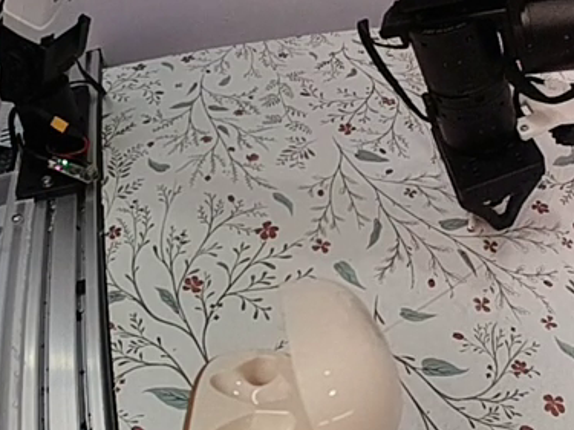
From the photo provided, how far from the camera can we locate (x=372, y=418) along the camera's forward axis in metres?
0.069

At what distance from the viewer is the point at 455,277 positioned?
1.260ft

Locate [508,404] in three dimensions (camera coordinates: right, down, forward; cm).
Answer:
(14.6, 12.3, 30.5)

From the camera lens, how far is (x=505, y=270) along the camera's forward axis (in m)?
0.389

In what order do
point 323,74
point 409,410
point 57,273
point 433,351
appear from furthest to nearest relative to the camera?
point 323,74, point 57,273, point 433,351, point 409,410

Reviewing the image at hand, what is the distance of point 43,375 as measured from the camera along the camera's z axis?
0.319 meters

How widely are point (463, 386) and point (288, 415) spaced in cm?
27.9

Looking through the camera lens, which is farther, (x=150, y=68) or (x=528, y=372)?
(x=150, y=68)

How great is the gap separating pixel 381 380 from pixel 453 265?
342mm

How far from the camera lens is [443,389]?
1.037ft

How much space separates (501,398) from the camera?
0.309 metres

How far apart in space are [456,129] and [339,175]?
0.155m

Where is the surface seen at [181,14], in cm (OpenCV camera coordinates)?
(-14.5, -28.2, 68.6)

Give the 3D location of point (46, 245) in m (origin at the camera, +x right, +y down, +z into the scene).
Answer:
(-0.203, 0.026, 0.409)

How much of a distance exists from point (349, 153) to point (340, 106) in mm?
86

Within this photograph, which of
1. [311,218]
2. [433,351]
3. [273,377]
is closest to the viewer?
[273,377]

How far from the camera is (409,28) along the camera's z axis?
11.54 inches

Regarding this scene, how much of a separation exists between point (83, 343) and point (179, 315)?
73 mm

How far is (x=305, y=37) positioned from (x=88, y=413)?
1.824 ft

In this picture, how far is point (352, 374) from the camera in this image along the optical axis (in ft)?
0.231

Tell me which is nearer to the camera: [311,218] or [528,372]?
[528,372]

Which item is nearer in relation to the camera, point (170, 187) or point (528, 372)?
point (528, 372)

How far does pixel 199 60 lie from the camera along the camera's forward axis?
0.645 m
